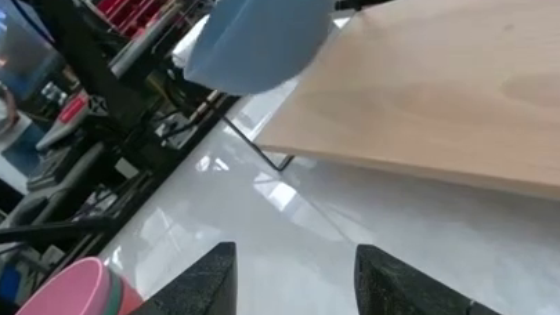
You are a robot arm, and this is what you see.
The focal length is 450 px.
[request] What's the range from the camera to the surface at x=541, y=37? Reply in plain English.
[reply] Judging by eye, the surface at x=541, y=37 is 10.9 inches from the camera.
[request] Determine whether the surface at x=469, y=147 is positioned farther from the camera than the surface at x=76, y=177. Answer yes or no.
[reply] No.
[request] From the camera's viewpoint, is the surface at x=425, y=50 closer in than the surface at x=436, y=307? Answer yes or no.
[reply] No.
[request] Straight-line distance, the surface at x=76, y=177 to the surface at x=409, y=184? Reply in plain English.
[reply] Straight-line distance, the surface at x=76, y=177 to the surface at x=409, y=184: 36.0 inches.
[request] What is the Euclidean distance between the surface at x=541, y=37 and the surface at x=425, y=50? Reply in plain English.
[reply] The vector from the surface at x=541, y=37 to the surface at x=425, y=50 has a length of 3.8 inches.
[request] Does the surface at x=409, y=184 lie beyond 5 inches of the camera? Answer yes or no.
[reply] Yes.
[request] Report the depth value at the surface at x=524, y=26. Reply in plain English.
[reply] In this image, the depth of the surface at x=524, y=26 is roughly 11.7 inches.
